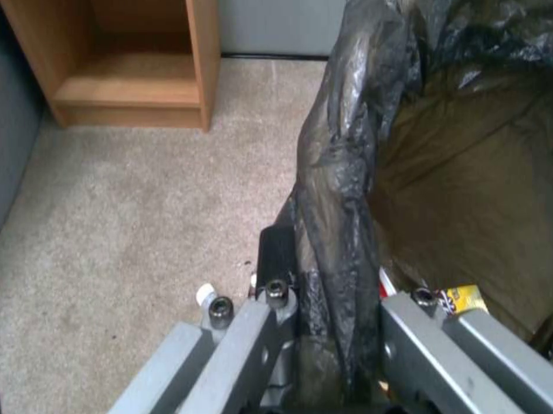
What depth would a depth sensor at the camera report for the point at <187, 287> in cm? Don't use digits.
sixty centimetres
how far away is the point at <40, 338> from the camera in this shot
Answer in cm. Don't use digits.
fifty-four centimetres
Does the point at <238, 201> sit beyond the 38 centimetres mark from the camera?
yes
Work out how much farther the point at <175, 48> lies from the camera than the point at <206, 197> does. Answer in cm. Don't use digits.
twenty-four centimetres
